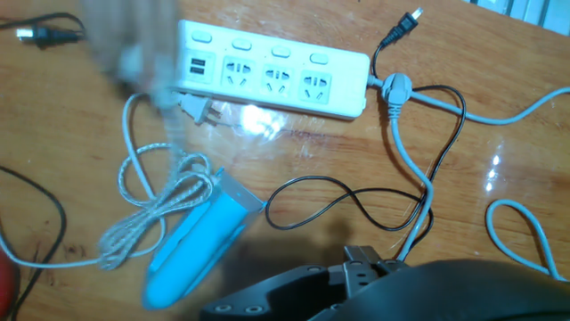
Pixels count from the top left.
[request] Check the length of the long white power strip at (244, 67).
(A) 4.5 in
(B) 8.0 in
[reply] B
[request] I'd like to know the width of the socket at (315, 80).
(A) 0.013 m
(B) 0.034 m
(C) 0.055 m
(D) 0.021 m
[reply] B
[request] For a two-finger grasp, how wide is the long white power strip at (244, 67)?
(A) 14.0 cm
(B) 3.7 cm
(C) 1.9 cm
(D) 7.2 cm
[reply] D
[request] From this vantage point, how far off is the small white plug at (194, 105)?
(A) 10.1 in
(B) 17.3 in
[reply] B
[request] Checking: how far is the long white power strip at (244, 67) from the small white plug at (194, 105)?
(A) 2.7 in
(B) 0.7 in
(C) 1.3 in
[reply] A
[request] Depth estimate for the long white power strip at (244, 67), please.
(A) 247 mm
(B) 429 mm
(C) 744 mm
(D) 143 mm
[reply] B
